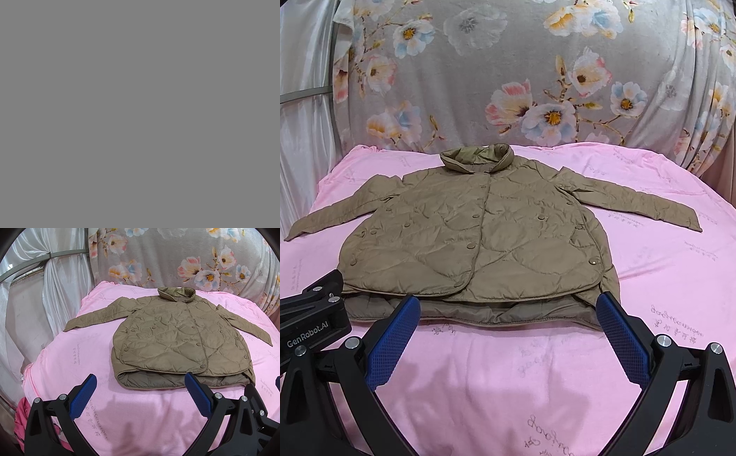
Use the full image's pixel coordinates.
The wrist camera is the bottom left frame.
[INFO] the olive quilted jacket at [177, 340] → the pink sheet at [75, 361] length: 13.1in.
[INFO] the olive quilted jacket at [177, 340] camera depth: 12.2in.
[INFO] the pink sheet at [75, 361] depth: 12.3in.
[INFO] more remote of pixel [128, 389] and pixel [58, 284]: Pixel [58, 284].
